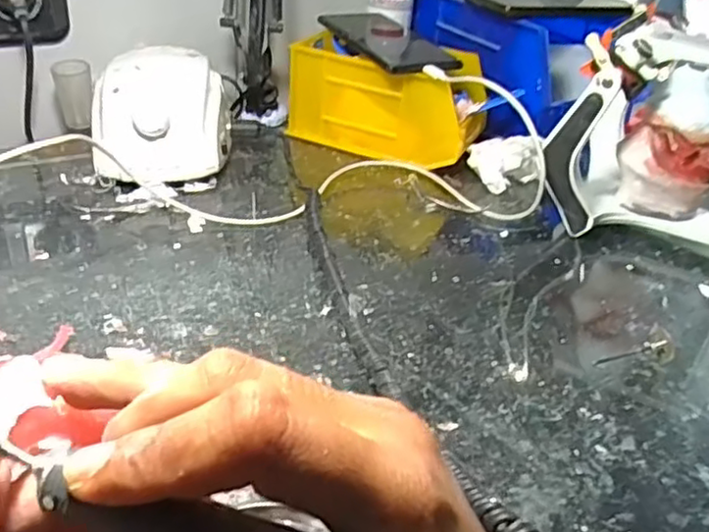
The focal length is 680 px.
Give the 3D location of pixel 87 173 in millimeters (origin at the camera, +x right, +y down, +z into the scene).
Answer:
(-218, -76, 547)

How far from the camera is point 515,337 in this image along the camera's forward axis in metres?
0.422

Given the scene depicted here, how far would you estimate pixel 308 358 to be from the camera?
387 millimetres

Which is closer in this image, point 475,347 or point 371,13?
point 475,347

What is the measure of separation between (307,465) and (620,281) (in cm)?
45.5

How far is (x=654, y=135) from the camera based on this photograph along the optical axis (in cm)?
50.8

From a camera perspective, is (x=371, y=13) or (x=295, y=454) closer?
(x=295, y=454)

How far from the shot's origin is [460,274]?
47.7cm

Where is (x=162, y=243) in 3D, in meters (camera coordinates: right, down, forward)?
(-0.135, -0.016, 0.472)

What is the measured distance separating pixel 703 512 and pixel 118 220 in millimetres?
408

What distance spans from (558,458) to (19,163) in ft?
1.537

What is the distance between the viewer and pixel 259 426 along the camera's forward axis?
0.440ft

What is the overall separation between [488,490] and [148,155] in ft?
1.163

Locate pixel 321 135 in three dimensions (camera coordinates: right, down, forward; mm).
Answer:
(-32, -123, 641)

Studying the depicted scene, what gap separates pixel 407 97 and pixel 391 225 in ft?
0.415

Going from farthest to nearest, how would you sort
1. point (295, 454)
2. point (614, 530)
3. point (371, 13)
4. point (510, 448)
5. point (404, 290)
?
point (371, 13) > point (404, 290) > point (510, 448) > point (614, 530) > point (295, 454)

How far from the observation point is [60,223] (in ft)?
1.579

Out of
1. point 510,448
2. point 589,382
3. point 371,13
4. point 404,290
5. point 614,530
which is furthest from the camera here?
point 371,13

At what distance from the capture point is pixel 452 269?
0.482 meters

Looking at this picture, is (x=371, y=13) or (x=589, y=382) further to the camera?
(x=371, y=13)

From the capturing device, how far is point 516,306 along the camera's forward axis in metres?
0.452

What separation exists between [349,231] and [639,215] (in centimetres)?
22.8

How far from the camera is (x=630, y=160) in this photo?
1.686 feet
